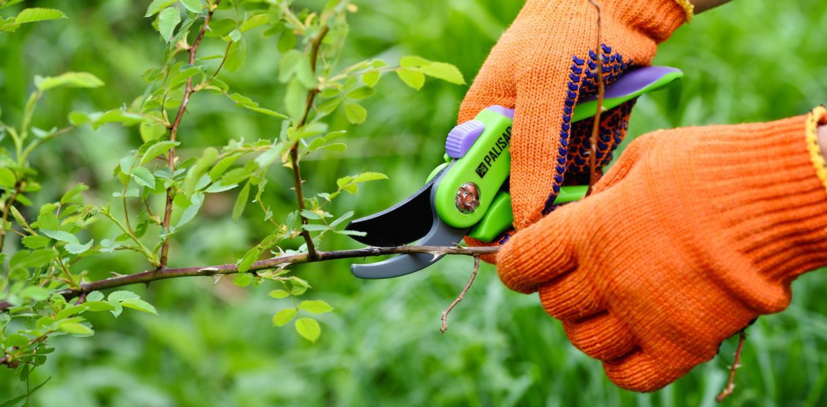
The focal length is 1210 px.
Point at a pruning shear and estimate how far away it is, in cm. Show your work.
Pixel: (476, 183)
Edges: (352, 267), (661, 66)
Apparent span = √((661 − 352)² + (267 − 66)²) = 369 px
True span ≈ 20.2 cm
Distance = focal length × true span / apparent span = 1210 × 20.2 / 369 = 66.2 cm
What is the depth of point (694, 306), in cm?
61.7
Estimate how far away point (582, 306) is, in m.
0.634
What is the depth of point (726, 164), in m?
0.610
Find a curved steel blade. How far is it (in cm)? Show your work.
Pixel: (416, 259)
Edges: (360, 278), (447, 224)
Apparent span = √((447 − 360)² + (278 − 224)²) = 102 px
True span ≈ 5.4 cm
Distance = focal length × true span / apparent span = 1210 × 5.4 / 102 = 64.1 cm
